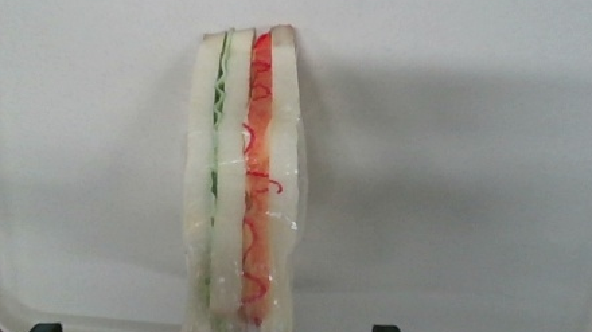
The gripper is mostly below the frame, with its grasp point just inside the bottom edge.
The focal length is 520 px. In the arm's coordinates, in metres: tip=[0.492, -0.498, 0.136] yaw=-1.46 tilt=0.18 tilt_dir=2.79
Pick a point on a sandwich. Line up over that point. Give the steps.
Sandwich: pixel (242, 198)
Going straight down, the gripper lands at: (238, 261)
Offset right in the image ≈ 0.000 m
Offset up in the image ≈ 0.020 m
Image right, in the arm's axes = (cos(yaw), sin(yaw)) = (cos(-1.46), sin(-1.46)) = (0.111, -0.994)
Image up, in the arm's axes = (-sin(yaw), cos(yaw)) = (0.994, 0.111)
Move = offset right · image right + offset up · image up = 0.000 · (0.111, -0.994) + 0.020 · (0.994, 0.111) = (0.020, 0.002) m
Target = tip + move = (0.492, -0.498) + (0.020, 0.002) = (0.512, -0.496) m
Distance to move = √(0.020² + 0.002²) = 0.02010 m
Lined up before moving (within 0.02 m)? 0.02010 ≥ 0.02, so no
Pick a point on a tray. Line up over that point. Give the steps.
Tray: pixel (472, 102)
Going straight down, the gripper lands at: (238, 261)
Offset right in the image ≈ 0.111 m
Offset up in the image ≈ 0.045 m
Image right, in the arm's axes = (cos(yaw), sin(yaw)) = (cos(-1.46), sin(-1.46)) = (0.111, -0.994)
Image up, in the arm's axes = (-sin(yaw), cos(yaw)) = (0.994, 0.111)
Move = offset right · image right + offset up · image up = 0.111 · (0.111, -0.994) + 0.045 · (0.994, 0.111) = (0.057, -0.105) m
Target = tip + move = (0.492, -0.498) + (0.057, -0.105) = (0.549, -0.603) m
Distance to move = √(0.057² + (-0.105)²) = 0.119 m
Lined up before moving (within 0.02 m)? 0.119 ≥ 0.02, so no
